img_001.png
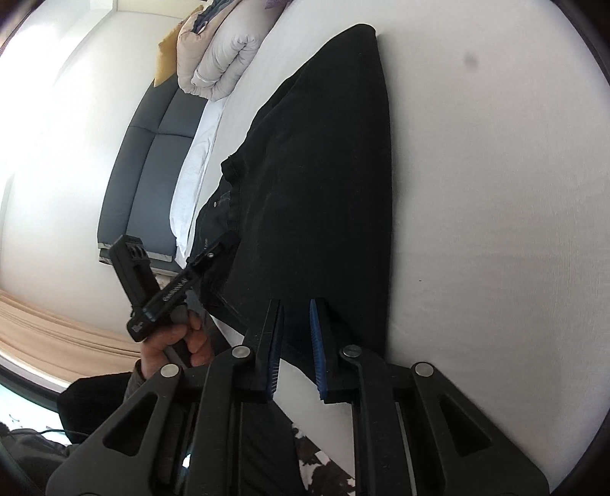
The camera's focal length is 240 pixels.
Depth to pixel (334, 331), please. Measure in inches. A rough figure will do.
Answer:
4 in.
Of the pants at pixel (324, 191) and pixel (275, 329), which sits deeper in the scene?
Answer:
The pants at pixel (324, 191).
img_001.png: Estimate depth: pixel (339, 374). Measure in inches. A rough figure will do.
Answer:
3 in.
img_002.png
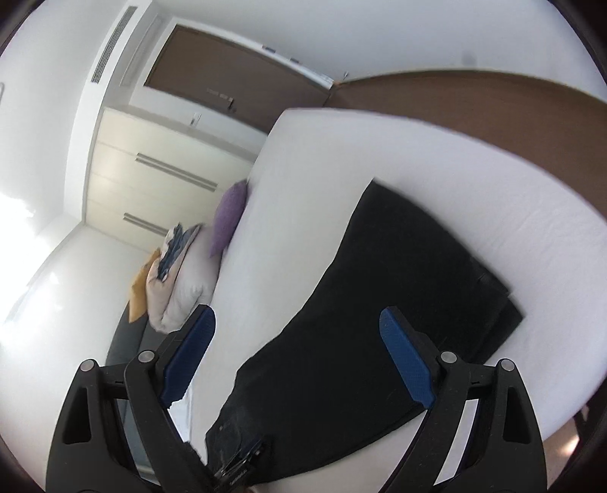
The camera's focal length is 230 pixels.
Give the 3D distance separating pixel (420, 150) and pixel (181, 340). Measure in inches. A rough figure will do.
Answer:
11 in.
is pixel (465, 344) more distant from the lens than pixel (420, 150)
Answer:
No.
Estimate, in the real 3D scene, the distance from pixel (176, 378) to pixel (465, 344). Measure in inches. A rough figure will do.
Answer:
7 in.
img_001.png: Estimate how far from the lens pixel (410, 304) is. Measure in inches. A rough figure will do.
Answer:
3 in.
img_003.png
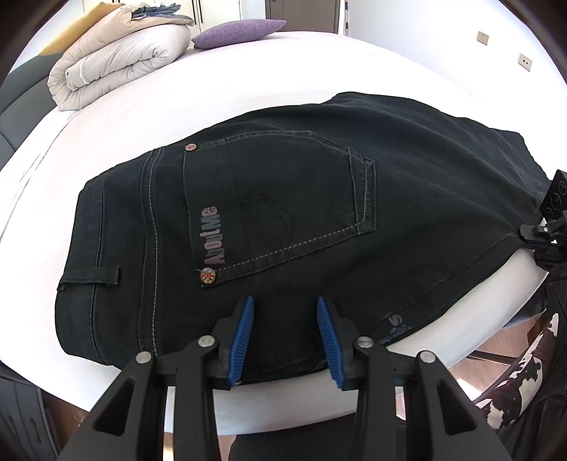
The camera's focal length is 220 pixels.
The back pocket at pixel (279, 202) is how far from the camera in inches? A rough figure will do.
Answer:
6 in.
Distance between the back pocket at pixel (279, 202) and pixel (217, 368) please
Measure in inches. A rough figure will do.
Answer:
4 in.
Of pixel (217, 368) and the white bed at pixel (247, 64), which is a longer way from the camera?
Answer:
The white bed at pixel (247, 64).
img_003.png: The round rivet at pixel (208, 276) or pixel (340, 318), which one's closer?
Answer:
Pixel (340, 318).
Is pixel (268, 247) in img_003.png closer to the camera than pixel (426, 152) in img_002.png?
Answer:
Yes.
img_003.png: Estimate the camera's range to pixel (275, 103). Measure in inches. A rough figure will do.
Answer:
10 in.
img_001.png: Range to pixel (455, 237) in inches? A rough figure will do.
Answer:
3 in.
